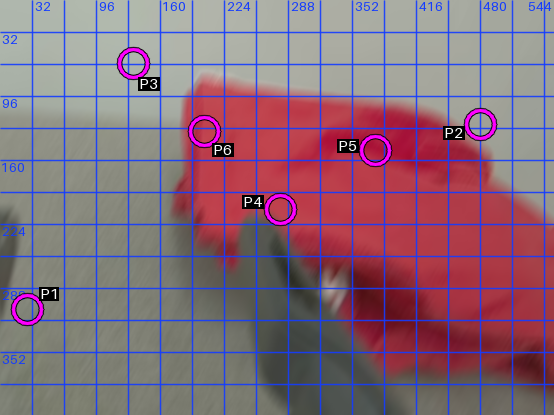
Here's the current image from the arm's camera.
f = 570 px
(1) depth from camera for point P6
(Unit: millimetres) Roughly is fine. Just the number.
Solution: 281
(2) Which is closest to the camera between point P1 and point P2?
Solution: point P1
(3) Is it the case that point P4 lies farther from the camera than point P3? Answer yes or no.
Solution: no
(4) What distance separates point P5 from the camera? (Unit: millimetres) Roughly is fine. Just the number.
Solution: 314
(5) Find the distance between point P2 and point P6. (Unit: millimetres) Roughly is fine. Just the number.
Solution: 556
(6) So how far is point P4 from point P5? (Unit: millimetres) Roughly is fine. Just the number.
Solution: 87
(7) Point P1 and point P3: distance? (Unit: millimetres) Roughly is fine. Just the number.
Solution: 416
